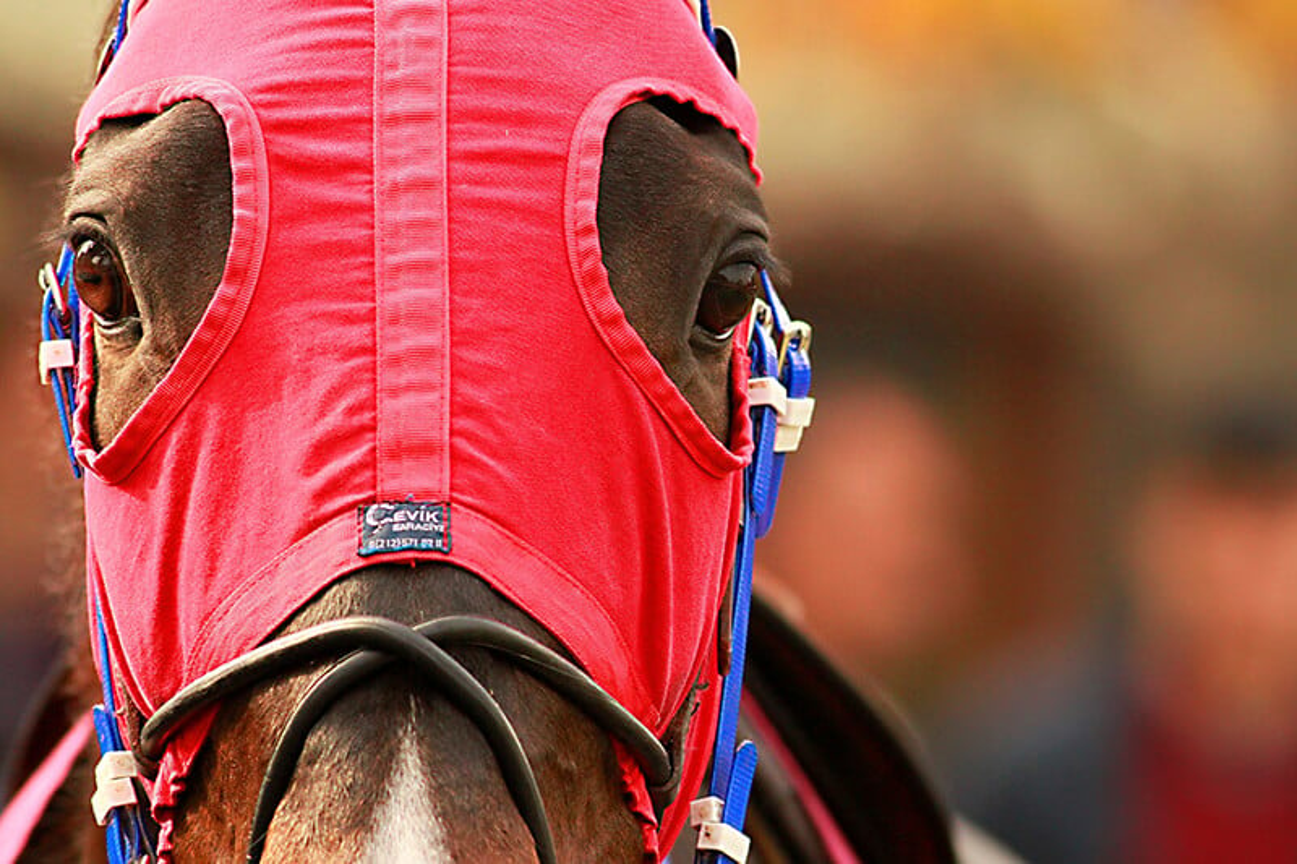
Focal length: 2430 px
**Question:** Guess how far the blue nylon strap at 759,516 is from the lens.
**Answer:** 81 centimeters.

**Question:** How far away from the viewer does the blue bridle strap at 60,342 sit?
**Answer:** 77 centimeters.

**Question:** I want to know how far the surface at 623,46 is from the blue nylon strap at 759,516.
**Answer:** 17 centimeters.

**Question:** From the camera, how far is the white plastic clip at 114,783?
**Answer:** 74 centimeters.

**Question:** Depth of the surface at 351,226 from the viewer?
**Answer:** 69 centimeters.

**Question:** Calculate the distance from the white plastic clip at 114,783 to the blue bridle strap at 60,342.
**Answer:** 14 centimeters.

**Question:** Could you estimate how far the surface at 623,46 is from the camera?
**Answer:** 74 centimeters.

